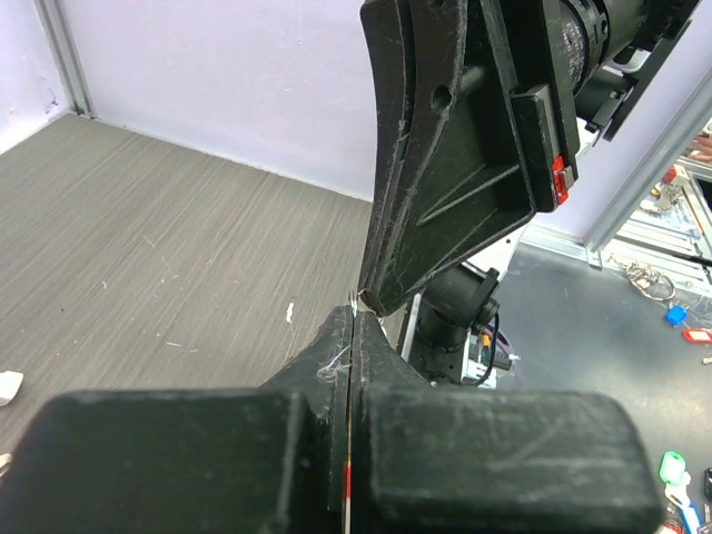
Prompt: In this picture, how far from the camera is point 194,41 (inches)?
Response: Approximately 27.8 in

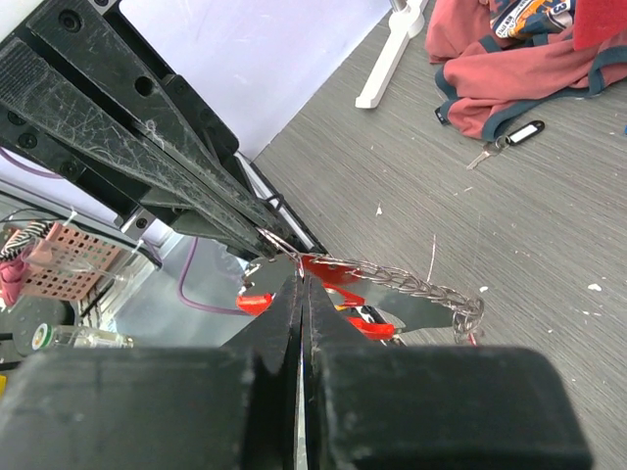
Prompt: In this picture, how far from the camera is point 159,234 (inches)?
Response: Approximately 33.5 in

